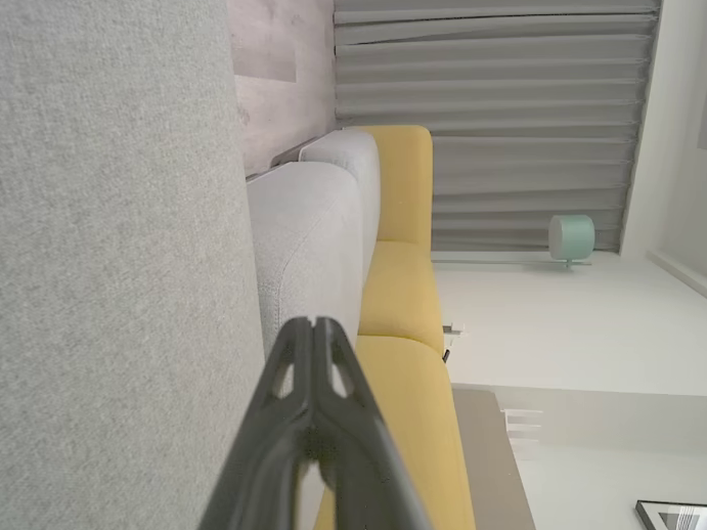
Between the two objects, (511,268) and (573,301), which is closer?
(573,301)

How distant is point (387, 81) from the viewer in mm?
3541

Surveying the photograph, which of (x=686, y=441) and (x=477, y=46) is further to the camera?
(x=477, y=46)

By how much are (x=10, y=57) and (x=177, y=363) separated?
5.60 inches

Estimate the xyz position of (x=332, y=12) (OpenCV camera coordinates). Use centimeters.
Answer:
(-14.5, -163.2, 330.5)

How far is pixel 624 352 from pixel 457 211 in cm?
172.0

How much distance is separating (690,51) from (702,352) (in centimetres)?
203.3

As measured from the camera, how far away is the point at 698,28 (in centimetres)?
324.5

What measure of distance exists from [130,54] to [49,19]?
0.049m

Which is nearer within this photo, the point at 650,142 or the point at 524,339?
the point at 524,339

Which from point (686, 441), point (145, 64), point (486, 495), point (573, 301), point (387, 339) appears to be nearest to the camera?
point (145, 64)

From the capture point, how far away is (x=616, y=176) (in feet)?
11.925

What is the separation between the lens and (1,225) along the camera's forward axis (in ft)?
0.421

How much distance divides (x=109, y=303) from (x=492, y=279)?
10.682 ft

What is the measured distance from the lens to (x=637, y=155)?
3505 millimetres

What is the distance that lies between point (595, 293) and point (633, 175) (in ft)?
3.463

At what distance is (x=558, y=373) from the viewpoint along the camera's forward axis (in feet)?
7.024

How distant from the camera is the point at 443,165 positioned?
12.094 feet

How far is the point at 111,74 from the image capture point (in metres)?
0.182

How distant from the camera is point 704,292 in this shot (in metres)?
2.977

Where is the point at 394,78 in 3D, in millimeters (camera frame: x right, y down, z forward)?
(272, -1279, 3533)

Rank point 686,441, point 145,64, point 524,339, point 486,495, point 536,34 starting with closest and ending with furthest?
point 145,64
point 486,495
point 686,441
point 524,339
point 536,34

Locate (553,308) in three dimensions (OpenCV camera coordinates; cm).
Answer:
(108.2, 24.1, 281.6)
